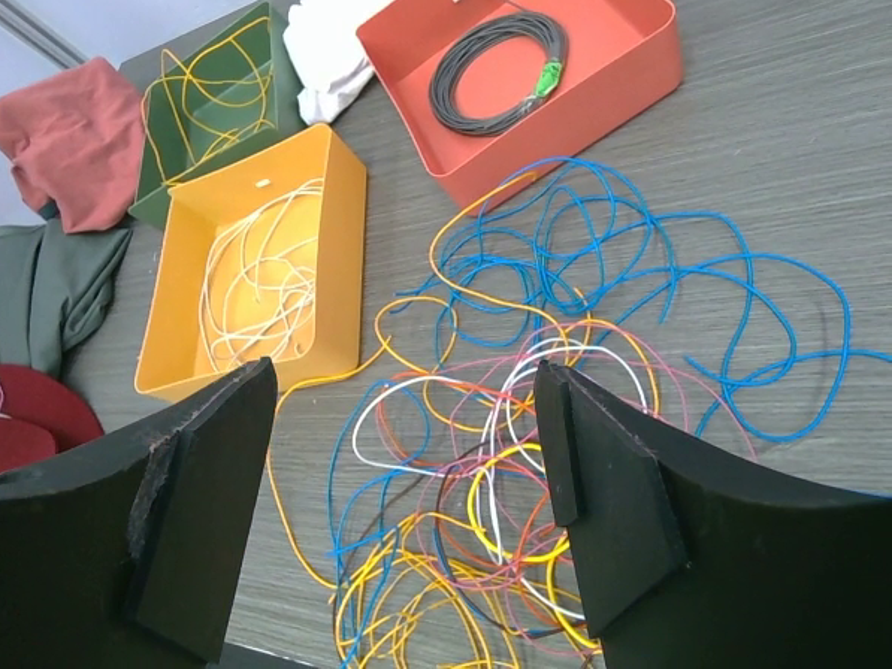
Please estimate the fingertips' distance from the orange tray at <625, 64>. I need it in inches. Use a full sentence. The orange tray at <625, 64> sits 12.0 in from the gripper's fingertips.
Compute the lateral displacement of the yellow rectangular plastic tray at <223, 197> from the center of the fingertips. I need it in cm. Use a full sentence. To be in line with the yellow rectangular plastic tray at <223, 197>, the fingertips should slide 17.8 cm to the left.
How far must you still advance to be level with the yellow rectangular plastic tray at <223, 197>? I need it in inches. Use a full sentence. Only counting the approach direction, the yellow rectangular plastic tray at <223, 197> is forward of the fingertip plane by 13.6 in.
